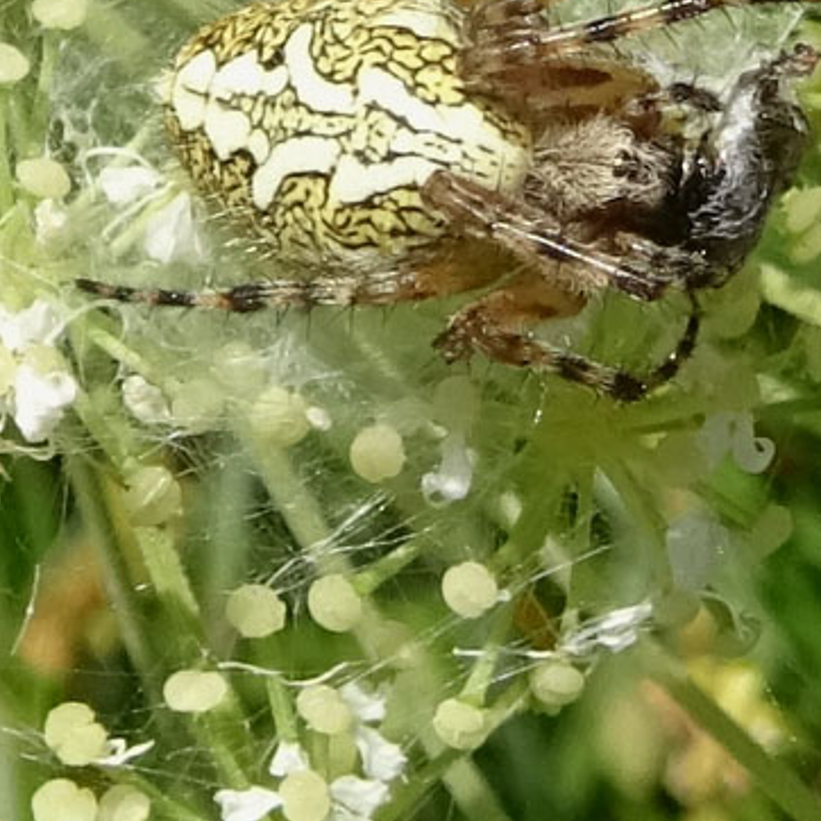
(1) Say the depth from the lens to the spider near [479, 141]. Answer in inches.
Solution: roughly 2.9 in
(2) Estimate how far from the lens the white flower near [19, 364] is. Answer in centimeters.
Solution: roughly 7.0 cm
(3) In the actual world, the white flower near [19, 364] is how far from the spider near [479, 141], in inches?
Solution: roughly 0.5 in
